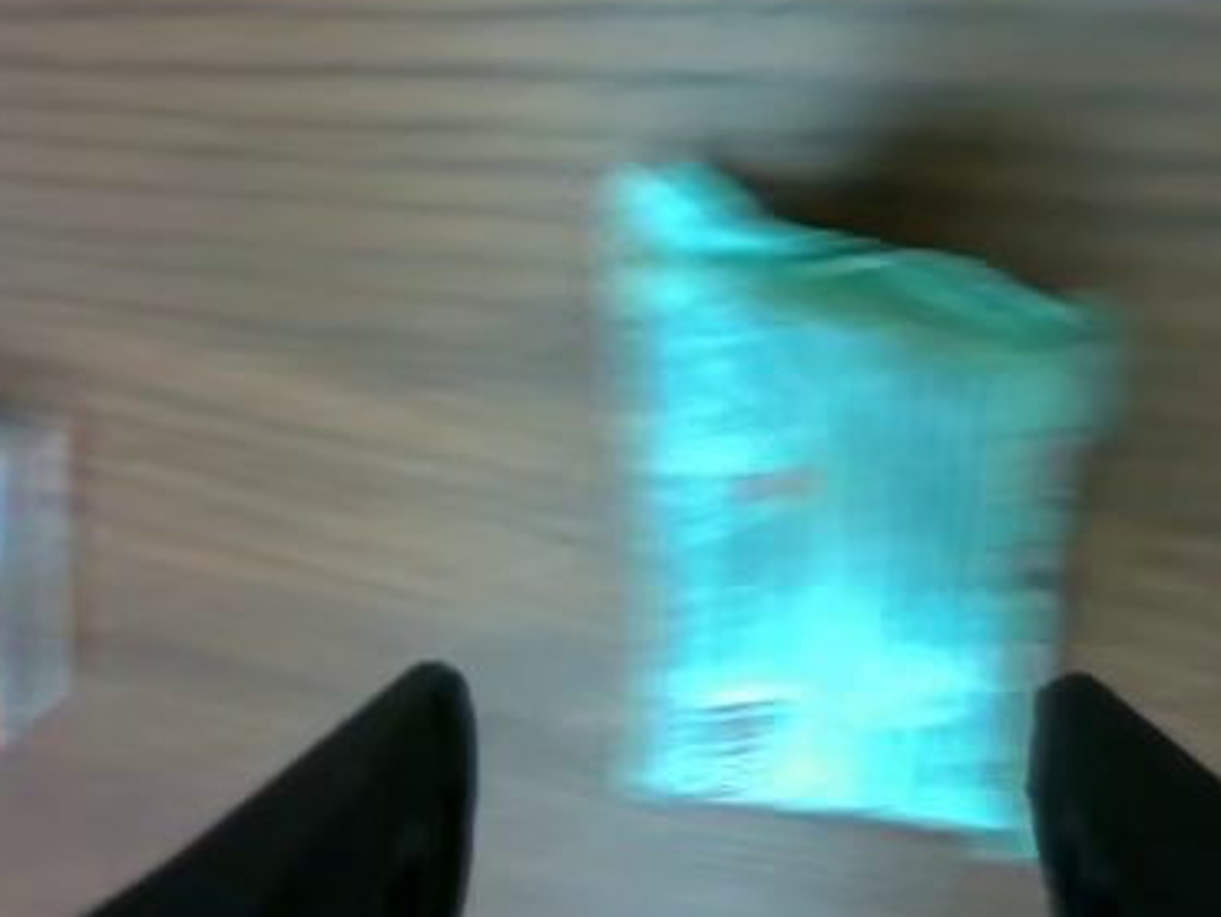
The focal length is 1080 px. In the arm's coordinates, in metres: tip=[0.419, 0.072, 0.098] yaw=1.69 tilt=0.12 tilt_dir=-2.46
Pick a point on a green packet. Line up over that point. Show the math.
Green packet: pixel (858, 385)
Going straight down, the gripper lands at: (792, 445)
Error right in the picture ≈ 0.008 m
Error up in the picture ≈ 0.009 m
Picture right, in the arm's axes = (cos(yaw), sin(yaw)) = (cos(1.69), sin(1.69)) = (-0.119, 0.993)
Picture up, in the arm's axes = (-sin(yaw), cos(yaw)) = (-0.993, -0.119)
Move = error right × picture right + error up × picture up = 0.008 × (-0.119, 0.993) + 0.009 × (-0.993, -0.119) = (-0.010, 0.007) m
Goal = tip + move = (0.419, 0.072) + (-0.010, 0.007) = (0.409, 0.079) m
Distance to move = √((-0.010)² + 0.007²) = 0.012 m
Already lined up (within 0.02 m)? 0.012 < 0.02, so yes
